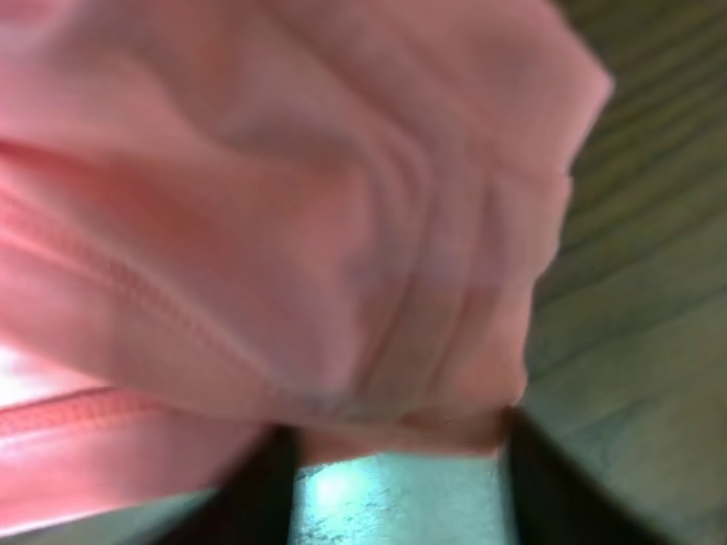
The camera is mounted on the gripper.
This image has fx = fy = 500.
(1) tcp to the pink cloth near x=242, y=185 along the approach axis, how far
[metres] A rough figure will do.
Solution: 0.02 m from the fingertips.
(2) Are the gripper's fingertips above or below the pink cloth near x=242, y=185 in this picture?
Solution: The gripper's fingertips appear below the pink cloth near x=242, y=185 in the picture.
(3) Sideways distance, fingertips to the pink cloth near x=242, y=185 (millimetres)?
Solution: 29 mm to the left, roughly.
